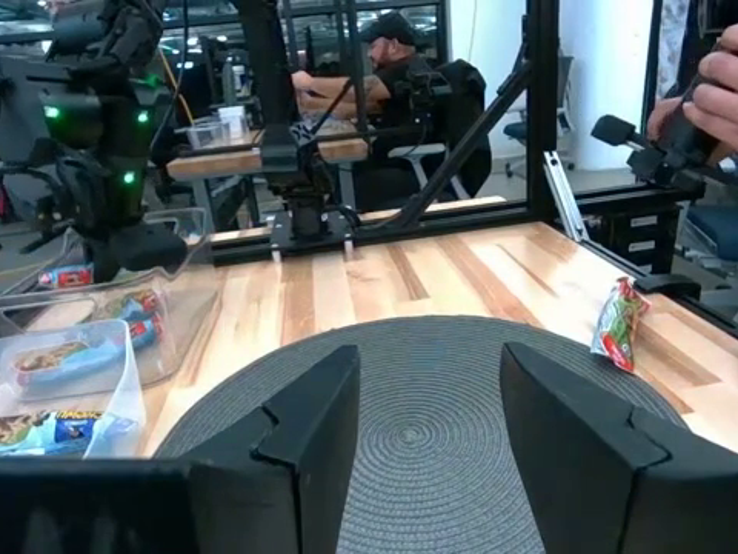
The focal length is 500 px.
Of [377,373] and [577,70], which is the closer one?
[377,373]

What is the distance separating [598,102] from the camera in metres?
3.578

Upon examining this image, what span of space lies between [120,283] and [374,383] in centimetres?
22.5

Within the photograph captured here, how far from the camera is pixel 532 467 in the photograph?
3.40 inches

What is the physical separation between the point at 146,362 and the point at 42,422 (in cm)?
9.5

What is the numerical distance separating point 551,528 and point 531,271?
1.815 feet

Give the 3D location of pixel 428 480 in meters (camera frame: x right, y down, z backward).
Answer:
(0.037, 0.127, -0.307)

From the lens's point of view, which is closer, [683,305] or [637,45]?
[683,305]

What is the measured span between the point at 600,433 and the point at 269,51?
659 mm

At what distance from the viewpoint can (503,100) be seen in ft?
2.373

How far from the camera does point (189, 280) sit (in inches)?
19.95

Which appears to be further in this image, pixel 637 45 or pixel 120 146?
pixel 637 45

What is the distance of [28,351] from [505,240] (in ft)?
1.889

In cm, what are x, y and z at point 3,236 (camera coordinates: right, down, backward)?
(-270.7, -30.1, -377.2)

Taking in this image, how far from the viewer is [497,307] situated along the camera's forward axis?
52.3 cm

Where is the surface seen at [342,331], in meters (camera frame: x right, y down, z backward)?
(-0.027, 0.055, -0.503)

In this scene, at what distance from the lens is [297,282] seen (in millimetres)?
649

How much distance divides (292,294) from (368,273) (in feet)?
0.341

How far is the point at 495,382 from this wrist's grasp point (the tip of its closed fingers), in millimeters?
308

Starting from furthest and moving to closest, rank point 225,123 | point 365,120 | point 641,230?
point 225,123 → point 365,120 → point 641,230

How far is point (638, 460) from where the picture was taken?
58 mm

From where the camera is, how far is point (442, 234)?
2.527 feet

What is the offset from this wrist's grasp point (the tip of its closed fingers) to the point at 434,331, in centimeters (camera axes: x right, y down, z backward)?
(5.0, 3.3, -37.5)

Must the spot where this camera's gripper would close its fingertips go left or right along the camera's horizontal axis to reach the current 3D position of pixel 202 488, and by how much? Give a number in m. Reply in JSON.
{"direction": "left", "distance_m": 0.027}

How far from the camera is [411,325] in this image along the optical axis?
50.3cm

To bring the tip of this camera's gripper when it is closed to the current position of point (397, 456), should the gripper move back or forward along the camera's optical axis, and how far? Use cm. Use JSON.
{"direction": "forward", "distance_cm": 22.2}

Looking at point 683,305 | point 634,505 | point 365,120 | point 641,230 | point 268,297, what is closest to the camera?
point 634,505
